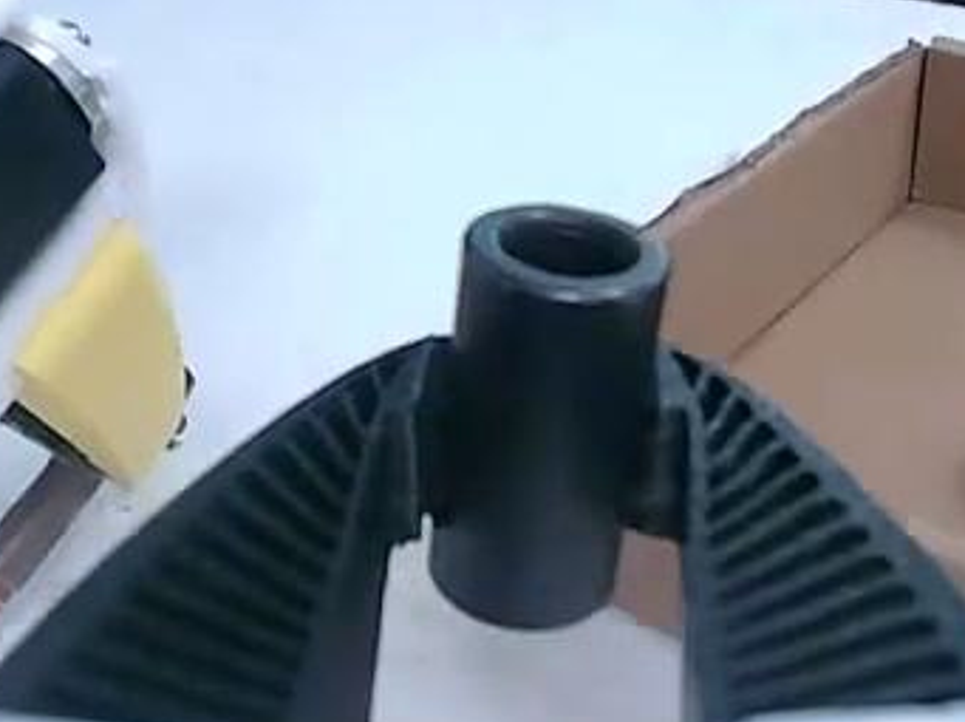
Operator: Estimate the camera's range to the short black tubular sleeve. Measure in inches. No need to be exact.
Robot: Looks like 4 inches.
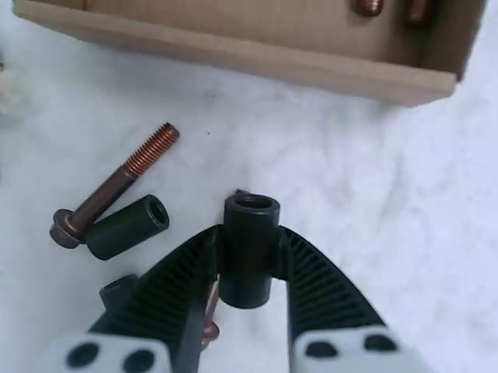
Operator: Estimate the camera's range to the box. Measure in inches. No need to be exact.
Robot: Looks like 5 inches.
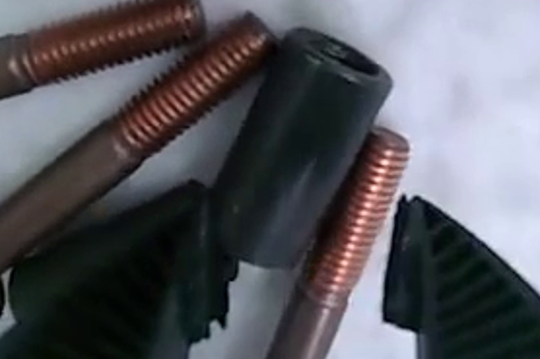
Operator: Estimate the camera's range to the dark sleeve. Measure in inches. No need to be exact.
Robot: Looks like 5 inches.
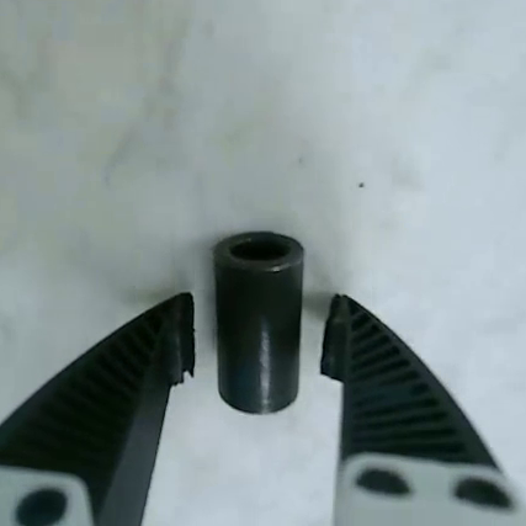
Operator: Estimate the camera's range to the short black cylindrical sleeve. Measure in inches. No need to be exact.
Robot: Looks like 4 inches.
